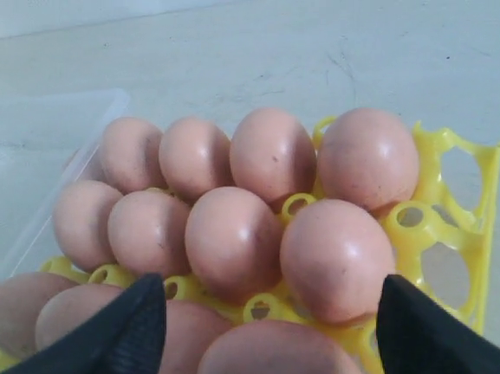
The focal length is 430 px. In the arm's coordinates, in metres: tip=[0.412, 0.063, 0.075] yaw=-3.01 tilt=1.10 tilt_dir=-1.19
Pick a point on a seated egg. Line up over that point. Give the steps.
Seated egg: at (286, 372)
Where the gripper would land: (299, 327)
Error right in the image ~ -0.003 m
Error up in the image ~ -0.014 m
Image right, in the arm's axes = (cos(yaw), sin(yaw)) = (cos(-3.01), sin(-3.01)) = (-0.991, -0.131)
Image up, in the arm's axes = (-sin(yaw), cos(yaw)) = (0.131, -0.991)
Move = error right * image right + error up * image up = -0.003 * (-0.991, -0.131) + (-0.014) * (0.131, -0.991) = (0.001, 0.014) m
Goal = tip + move = (0.412, 0.063) + (0.001, 0.014) = (0.413, 0.077) m
Length of the move = sqrt(0.001**2 + 0.014**2) = 0.014 m
Lined up already (within 0.02 m)? 0.014 < 0.02, so yes
